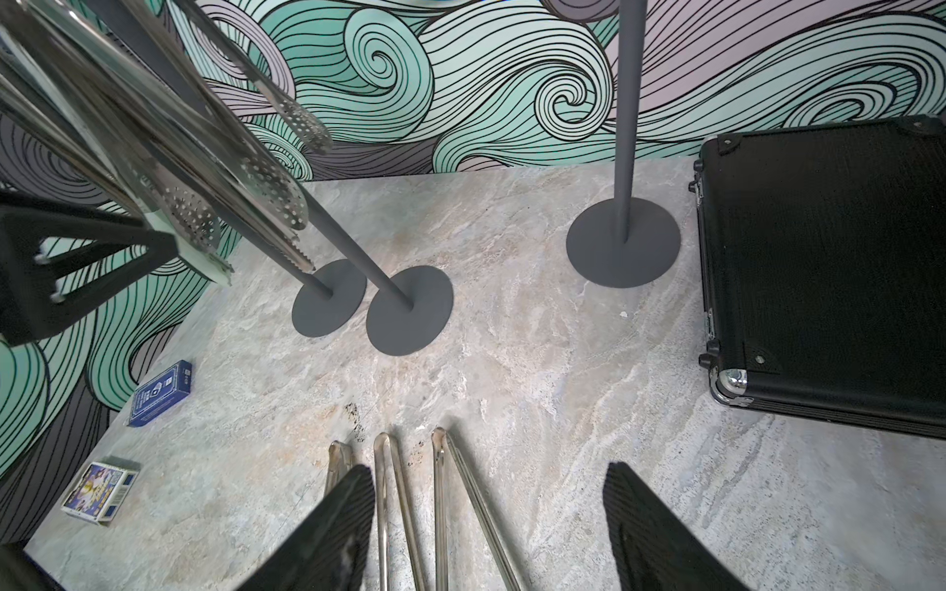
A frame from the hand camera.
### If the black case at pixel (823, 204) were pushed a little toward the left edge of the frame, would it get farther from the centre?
no

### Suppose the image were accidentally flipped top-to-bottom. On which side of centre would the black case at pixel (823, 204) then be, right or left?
right

